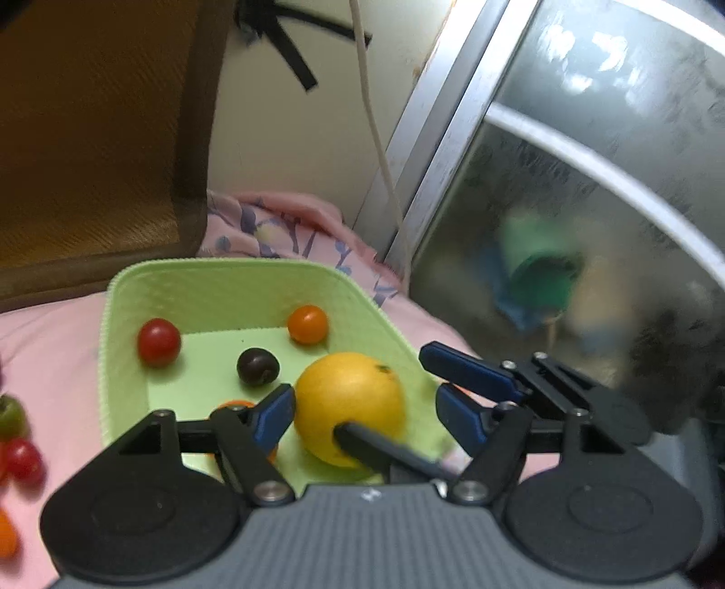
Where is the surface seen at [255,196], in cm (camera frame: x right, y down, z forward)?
(-13.3, -13.2, 35.9)

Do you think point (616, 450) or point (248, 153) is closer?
point (616, 450)

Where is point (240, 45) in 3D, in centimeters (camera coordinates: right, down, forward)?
(-12.7, -25.9, 23.5)

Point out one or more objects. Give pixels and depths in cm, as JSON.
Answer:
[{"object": "orange", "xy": [349, 407], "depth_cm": 14.0}, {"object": "green basket", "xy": [226, 281], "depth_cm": 22.4}]

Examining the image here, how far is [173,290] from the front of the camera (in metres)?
0.201

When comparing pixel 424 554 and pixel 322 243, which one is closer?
pixel 424 554

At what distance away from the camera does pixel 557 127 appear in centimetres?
33.2

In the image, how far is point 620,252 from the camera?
0.313 m

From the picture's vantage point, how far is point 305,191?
1.378 ft

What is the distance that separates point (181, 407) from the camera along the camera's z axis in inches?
6.81

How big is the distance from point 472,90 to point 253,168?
0.317 metres

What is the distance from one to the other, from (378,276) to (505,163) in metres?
0.231

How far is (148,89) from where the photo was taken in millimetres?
196

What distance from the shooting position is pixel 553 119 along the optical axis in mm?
332

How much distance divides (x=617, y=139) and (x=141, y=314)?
19.49 inches

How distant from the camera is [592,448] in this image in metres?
0.074

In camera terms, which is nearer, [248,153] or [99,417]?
[99,417]

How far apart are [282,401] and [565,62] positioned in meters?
0.490
